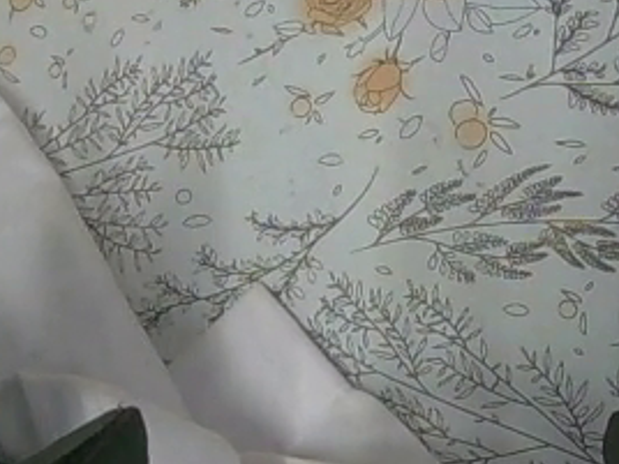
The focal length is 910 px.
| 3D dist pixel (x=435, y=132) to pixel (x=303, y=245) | 0.06 meters |
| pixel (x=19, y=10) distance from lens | 0.39 meters |
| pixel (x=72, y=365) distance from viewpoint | 0.34 meters |
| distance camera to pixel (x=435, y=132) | 0.31 meters |
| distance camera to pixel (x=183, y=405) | 0.33 meters |
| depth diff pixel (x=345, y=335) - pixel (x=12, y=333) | -0.05 meters |
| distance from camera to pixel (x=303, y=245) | 0.32 meters |
